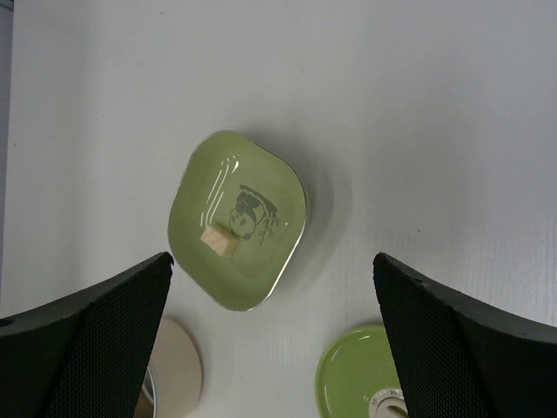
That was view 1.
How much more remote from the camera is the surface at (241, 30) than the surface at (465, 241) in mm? Roughly 109 mm farther from the camera.
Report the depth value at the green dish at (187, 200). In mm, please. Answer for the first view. 343 mm or so.
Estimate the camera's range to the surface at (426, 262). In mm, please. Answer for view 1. Its depth is about 243 mm.
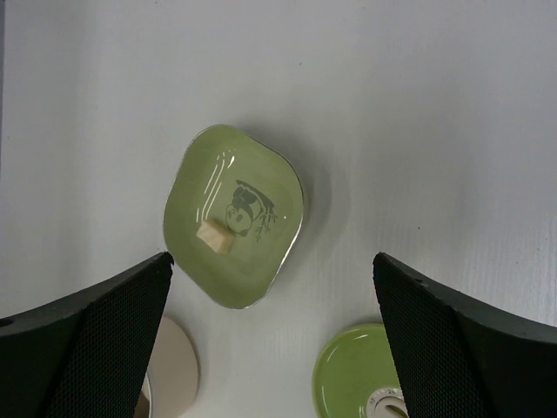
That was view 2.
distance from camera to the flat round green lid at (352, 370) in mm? The camera is 259 mm from the flat round green lid at (352, 370).
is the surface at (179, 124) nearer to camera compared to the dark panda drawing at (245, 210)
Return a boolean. false
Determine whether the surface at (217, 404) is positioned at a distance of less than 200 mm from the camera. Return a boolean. false
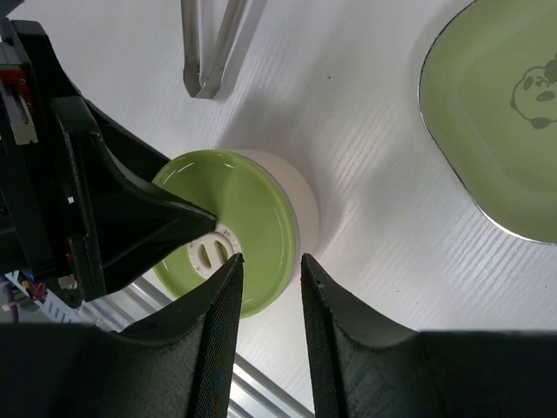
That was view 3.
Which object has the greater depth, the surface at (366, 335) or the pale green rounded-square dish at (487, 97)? The pale green rounded-square dish at (487, 97) is the more distant one.
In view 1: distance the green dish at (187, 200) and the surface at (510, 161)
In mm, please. That's roughly 272 mm.
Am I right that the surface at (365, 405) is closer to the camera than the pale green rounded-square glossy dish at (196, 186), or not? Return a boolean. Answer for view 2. true
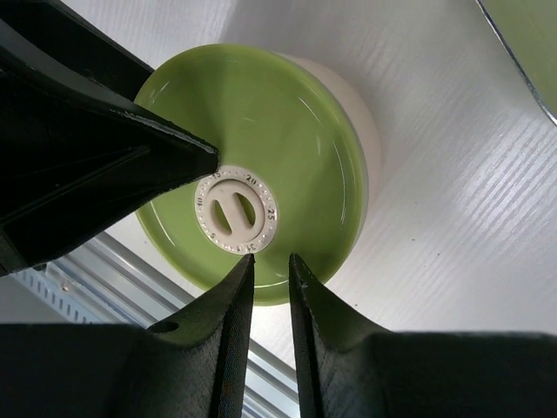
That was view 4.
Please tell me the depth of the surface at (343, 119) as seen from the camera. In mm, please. Depth: 121 mm.
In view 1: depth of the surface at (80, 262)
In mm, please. It's roughly 501 mm from the lens.
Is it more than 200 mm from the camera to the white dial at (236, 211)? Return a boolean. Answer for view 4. false
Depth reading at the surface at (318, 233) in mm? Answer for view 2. Somewhere near 283 mm.
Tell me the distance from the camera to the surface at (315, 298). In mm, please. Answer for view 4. The surface at (315, 298) sits about 94 mm away.
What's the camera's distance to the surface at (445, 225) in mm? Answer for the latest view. It's roughly 187 mm from the lens.
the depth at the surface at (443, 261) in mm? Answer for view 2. 232 mm or so.
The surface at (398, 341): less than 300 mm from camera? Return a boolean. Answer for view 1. true
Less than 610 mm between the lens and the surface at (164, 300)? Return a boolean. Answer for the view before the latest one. true
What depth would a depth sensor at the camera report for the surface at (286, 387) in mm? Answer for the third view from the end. Roughly 301 mm from the viewpoint.
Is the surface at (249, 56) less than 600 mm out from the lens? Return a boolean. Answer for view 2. true
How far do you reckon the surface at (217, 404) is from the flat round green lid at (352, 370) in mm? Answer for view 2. Approximately 167 mm.
